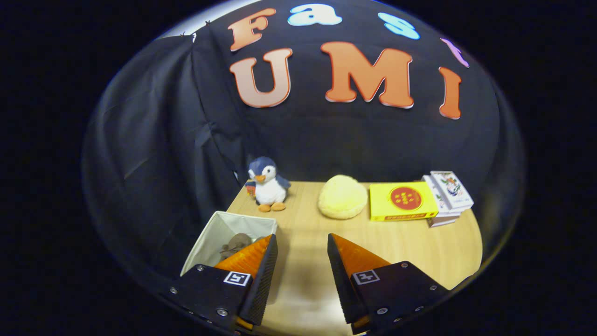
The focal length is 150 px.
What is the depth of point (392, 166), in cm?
63.0
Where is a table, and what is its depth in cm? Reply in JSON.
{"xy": [410, 242], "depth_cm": 34.8}
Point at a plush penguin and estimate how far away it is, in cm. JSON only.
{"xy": [267, 184], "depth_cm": 53.2}
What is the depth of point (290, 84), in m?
0.525
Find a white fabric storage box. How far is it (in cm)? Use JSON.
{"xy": [219, 228], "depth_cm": 35.0}
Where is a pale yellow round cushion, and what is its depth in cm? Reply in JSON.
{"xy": [343, 196], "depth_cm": 45.2}
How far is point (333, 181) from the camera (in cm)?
51.4
